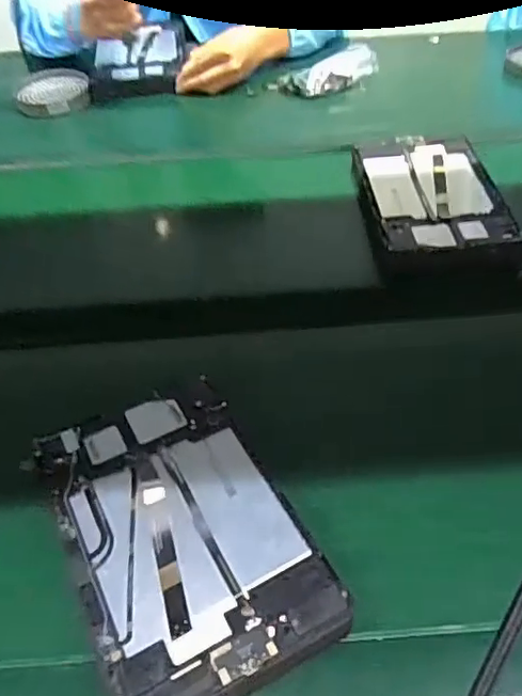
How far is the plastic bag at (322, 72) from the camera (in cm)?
93.7
